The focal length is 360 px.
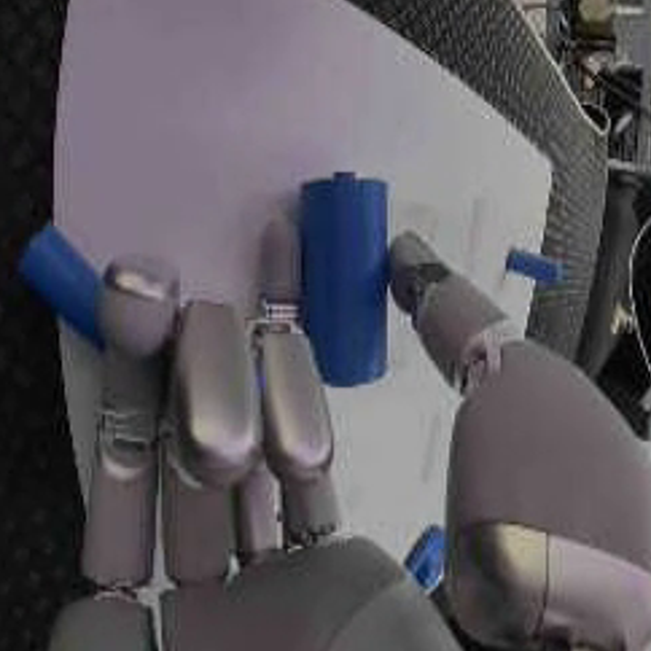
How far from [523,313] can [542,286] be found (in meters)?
0.063

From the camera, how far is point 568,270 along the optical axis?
16.64 inches

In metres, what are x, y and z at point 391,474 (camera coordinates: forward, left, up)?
(0.234, -0.044, -0.081)

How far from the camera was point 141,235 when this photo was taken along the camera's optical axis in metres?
0.105

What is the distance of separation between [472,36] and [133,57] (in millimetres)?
204

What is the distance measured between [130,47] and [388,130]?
115mm

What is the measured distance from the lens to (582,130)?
0.372m

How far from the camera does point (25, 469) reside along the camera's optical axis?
96 millimetres

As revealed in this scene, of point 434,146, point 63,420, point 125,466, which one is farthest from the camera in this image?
point 434,146

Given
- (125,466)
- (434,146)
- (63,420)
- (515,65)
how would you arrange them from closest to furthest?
(125,466)
(63,420)
(434,146)
(515,65)

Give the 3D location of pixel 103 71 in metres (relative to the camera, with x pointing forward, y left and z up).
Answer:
(0.085, 0.065, 0.059)

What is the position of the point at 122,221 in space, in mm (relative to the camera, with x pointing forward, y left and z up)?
(100, 63, 26)

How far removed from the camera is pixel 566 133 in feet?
1.101

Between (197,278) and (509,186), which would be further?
(509,186)

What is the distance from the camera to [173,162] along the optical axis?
10.6 centimetres

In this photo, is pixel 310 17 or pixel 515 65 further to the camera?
pixel 515 65

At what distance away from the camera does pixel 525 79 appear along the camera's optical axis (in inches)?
9.99

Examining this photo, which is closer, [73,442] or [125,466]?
[125,466]

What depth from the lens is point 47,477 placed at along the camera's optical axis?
0.101 metres

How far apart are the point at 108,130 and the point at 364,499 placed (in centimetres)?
20.7

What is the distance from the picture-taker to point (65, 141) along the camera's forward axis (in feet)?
0.275

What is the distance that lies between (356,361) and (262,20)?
0.108 meters

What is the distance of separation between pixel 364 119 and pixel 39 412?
6.16 inches
